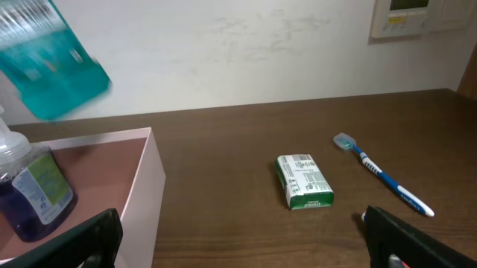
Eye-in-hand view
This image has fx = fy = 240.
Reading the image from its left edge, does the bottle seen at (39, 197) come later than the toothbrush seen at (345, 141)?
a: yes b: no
b
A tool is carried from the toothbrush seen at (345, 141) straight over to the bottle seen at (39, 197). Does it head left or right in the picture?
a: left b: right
a
